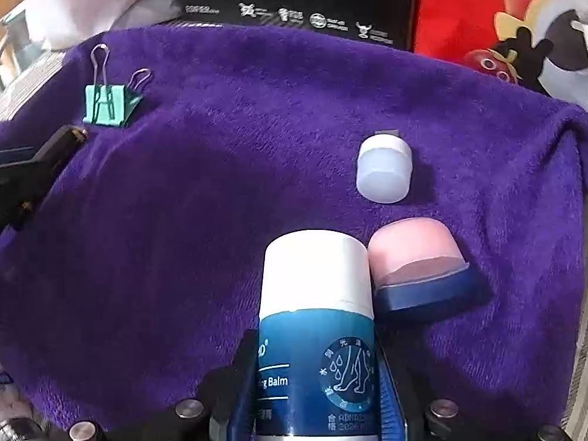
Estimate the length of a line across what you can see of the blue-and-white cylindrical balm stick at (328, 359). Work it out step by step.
True span ≈ 3.2 cm
Opposite edges: (258, 359), (374, 359)
Span in pixels = 374 - 258 = 116 px
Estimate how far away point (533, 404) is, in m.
0.088
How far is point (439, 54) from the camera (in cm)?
17.8
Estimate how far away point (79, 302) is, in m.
0.140
